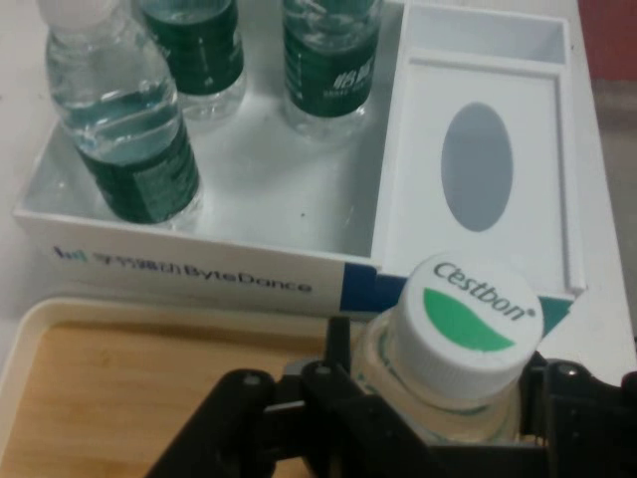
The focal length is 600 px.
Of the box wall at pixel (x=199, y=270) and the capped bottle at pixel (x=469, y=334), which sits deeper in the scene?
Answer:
the box wall
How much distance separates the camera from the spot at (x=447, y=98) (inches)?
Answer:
14.5 inches
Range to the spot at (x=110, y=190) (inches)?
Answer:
13.6 inches
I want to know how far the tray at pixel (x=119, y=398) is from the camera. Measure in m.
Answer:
0.353 metres
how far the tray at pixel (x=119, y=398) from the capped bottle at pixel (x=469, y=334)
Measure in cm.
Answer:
27.4 centimetres
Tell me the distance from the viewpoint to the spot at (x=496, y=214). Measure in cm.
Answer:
33.1 centimetres
